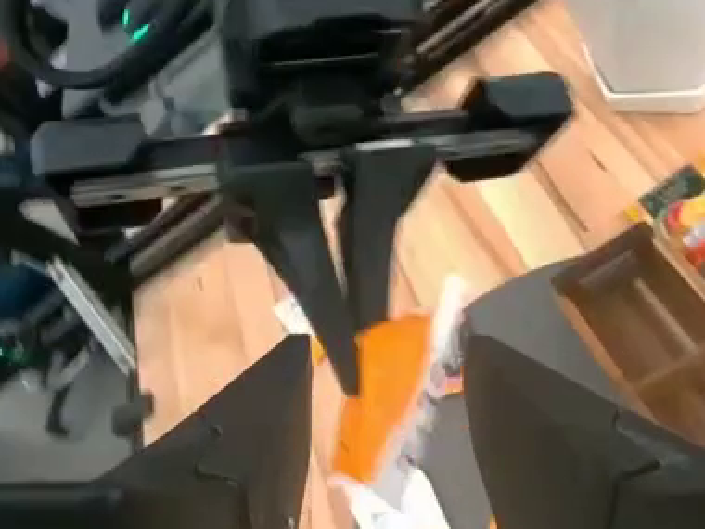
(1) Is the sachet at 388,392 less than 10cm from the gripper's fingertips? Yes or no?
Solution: yes
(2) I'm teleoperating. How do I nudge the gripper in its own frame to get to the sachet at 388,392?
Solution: 0.5cm right, then 4.3cm down, then 5.5cm forward
